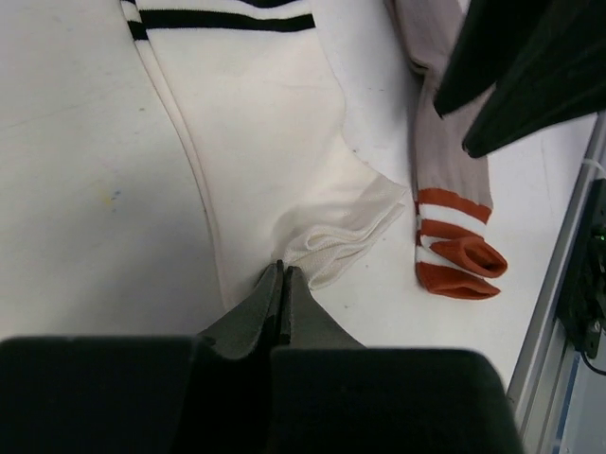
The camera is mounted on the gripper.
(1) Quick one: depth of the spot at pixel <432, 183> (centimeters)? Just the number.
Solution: 21.8
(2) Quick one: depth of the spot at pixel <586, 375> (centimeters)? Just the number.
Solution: 33.2
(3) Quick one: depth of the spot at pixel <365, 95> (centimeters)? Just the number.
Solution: 20.4
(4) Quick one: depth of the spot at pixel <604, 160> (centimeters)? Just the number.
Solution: 44.7
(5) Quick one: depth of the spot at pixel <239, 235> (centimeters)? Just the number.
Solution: 14.7
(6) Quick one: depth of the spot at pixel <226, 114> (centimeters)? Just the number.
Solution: 15.0
